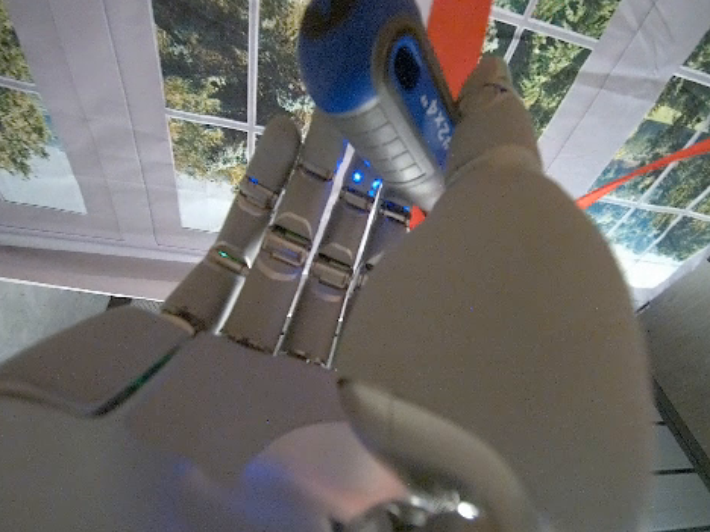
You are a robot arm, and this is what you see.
**Depth order question: does pixel (x=267, y=161) come after pixel (x=223, y=105) going away from the camera? Format: JSON**
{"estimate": false}

**Quick one: pixel (x=709, y=285) or pixel (x=612, y=58), which is farther out from the camera? Format: JSON**
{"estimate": "pixel (x=709, y=285)"}

**Where along the depth axis is pixel (x=373, y=44), counting from the camera? In millimetres, please. Format: JSON**
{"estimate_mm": 78}

